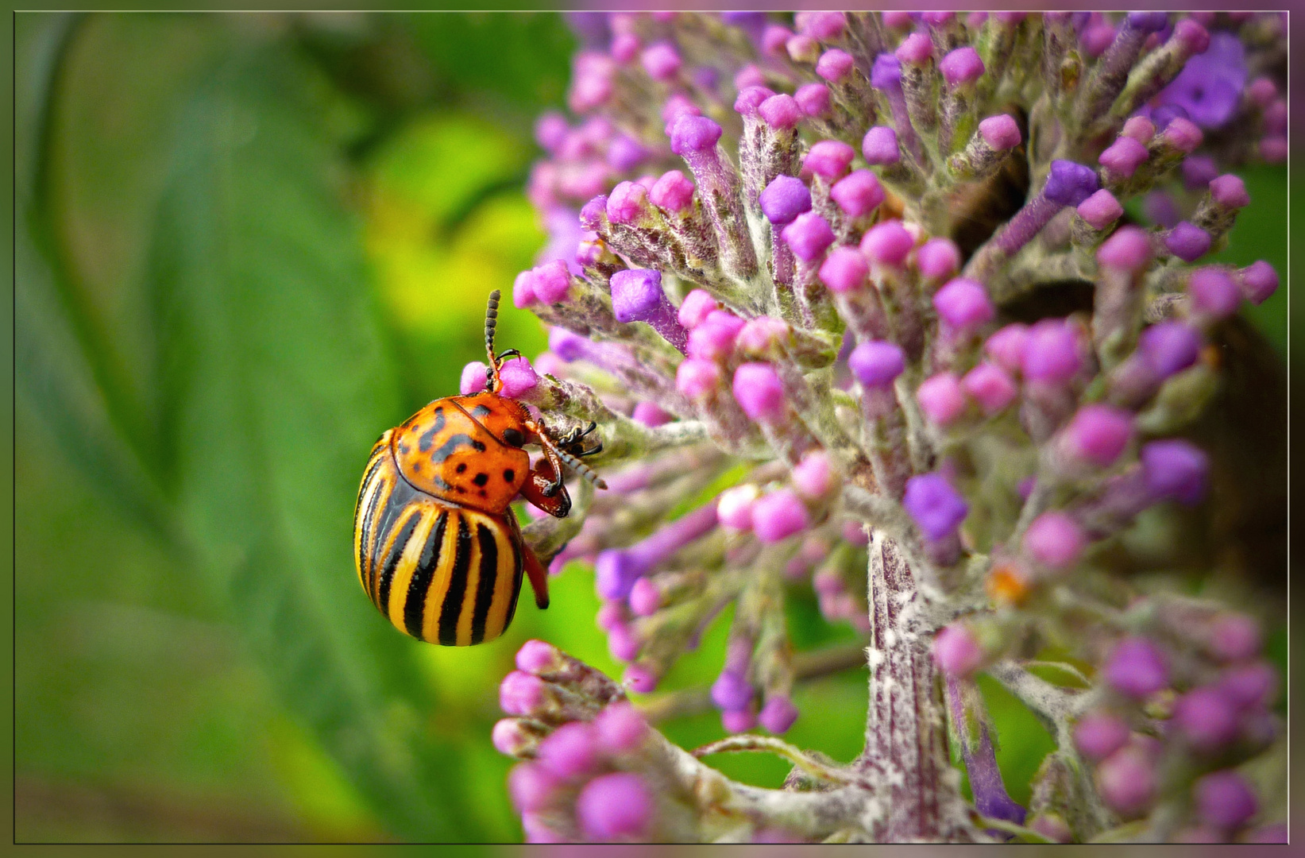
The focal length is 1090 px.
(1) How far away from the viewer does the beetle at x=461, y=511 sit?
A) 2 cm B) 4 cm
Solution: B)
